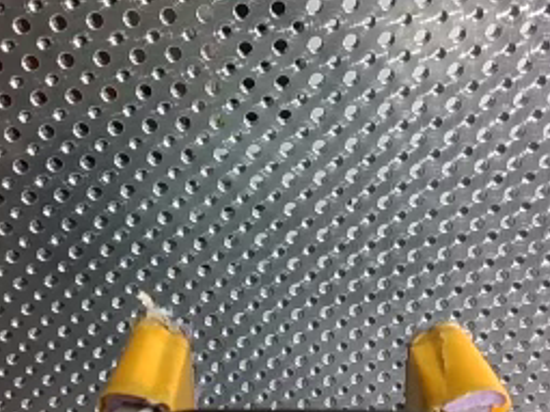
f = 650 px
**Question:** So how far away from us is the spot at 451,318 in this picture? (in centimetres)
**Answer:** 45.0 centimetres

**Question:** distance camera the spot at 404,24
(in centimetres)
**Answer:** 36.9 centimetres

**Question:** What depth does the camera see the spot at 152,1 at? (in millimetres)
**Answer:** 362 millimetres

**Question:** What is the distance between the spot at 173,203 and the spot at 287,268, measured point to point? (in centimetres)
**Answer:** 8.6 centimetres

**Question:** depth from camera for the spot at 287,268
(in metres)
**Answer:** 0.430 metres

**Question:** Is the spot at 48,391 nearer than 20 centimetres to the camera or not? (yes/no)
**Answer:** No

